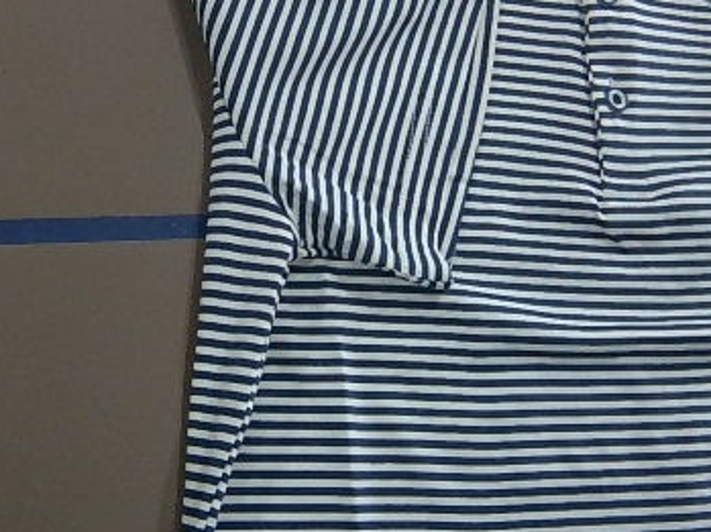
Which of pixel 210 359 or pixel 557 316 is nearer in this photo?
pixel 210 359

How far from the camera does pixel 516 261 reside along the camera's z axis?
0.41 metres

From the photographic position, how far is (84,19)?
37.7 centimetres

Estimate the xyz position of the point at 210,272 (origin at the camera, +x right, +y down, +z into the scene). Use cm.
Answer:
(-5.7, 0.2, 37.0)

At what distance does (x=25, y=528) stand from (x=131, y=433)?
5.0 cm

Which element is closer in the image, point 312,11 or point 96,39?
point 96,39

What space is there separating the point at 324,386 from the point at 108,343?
0.09 m

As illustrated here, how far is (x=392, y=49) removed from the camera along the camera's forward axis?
0.41m

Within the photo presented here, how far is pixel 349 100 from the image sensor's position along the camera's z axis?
1.309 feet

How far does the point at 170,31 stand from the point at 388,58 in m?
0.09

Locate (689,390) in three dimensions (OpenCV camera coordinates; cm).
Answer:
(14.0, 5.2, 42.0)

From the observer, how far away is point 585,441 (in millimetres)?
402

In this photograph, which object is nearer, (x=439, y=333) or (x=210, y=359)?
(x=210, y=359)

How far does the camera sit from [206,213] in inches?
14.87

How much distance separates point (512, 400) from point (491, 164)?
0.10 m

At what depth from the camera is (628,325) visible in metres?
0.42

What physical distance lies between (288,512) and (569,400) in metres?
0.13

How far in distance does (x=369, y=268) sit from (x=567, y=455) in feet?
0.36

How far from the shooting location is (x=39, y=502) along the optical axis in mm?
337

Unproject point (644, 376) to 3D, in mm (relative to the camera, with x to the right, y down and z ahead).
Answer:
(120, 46, 415)

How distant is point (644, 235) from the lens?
0.43 meters
